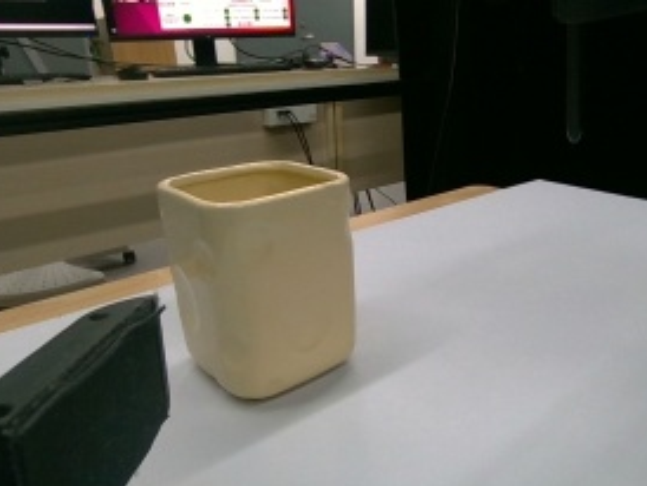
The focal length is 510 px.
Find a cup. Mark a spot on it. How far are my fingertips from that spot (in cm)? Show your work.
Where the fingertips would meet: pixel (398, 317), depth ≈ 11.4 cm
Cup: pixel (260, 277), depth ≈ 23.8 cm
Ahead = object depth − fingertip depth = 23.8 − 11.4 = 12.4 cm
Right of the fingertips ≈ -5.3 cm
Down from the fingertips ≈ -1.0 cm
Distance = √(ahead² + right² + down²) = √(12.4² + (-5.3)² + (-1.0)²) = 13.5 cm
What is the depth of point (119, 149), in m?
1.32
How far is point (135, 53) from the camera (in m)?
2.01
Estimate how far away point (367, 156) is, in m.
1.78
